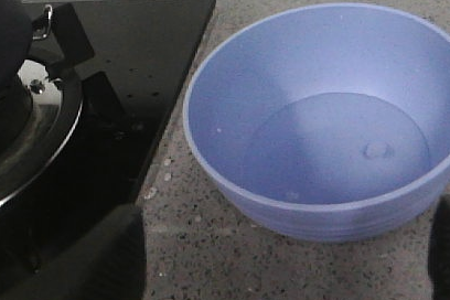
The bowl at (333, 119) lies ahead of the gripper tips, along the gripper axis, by 0.213 m.
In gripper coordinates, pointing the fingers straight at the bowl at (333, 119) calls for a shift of 0.029 m to the right and 0.064 m down.
